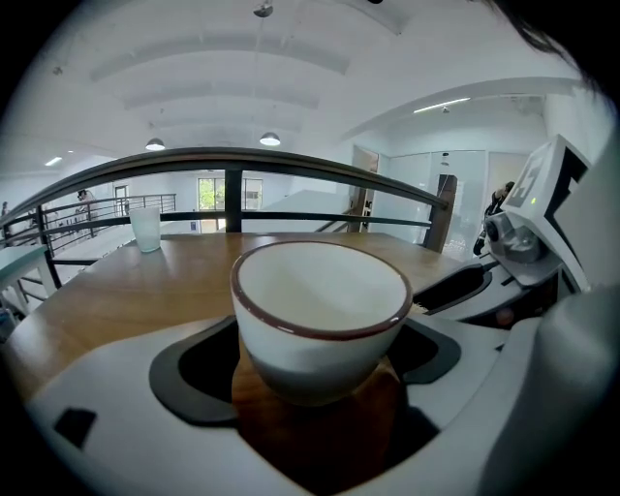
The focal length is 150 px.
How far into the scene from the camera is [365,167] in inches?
135.33

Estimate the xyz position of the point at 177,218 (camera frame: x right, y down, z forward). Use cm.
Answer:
(-48.6, -10.1, 41.4)

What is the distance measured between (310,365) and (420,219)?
409.8cm

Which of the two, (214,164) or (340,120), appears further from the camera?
(340,120)

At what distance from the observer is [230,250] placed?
0.996 feet

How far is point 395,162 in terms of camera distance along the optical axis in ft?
11.252

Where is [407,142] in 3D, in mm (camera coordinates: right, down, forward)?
(2409, -2635, 2879)

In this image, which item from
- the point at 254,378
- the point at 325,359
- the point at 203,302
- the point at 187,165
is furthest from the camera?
the point at 187,165

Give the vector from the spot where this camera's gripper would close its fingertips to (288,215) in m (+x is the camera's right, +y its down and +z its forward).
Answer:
(-0.105, -0.177, 0.464)

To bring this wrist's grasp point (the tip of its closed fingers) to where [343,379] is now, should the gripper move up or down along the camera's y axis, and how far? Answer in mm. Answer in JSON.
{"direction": "down", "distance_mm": 27}

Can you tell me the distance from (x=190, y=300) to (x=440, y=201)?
1.560 meters

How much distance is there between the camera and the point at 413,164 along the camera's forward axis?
302.2 cm

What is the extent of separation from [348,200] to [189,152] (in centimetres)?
236.2

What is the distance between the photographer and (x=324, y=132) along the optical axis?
9.381ft

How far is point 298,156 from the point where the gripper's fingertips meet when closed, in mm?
551

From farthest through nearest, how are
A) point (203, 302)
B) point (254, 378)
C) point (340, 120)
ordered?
point (340, 120) > point (203, 302) > point (254, 378)

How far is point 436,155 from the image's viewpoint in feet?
8.072

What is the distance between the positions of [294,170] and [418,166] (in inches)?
157.08

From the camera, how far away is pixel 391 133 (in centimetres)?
292.3

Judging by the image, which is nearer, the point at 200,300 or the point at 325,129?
the point at 200,300

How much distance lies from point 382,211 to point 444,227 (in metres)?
3.148

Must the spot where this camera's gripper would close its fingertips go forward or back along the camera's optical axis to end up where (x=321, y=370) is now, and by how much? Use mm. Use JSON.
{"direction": "back", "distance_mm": 47}

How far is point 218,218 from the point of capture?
0.472 meters

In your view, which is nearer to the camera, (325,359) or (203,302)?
(325,359)

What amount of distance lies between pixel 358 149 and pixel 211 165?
381.1 centimetres

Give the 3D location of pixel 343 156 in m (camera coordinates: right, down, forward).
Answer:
(0.712, -2.078, 3.037)

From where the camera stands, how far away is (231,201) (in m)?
0.464
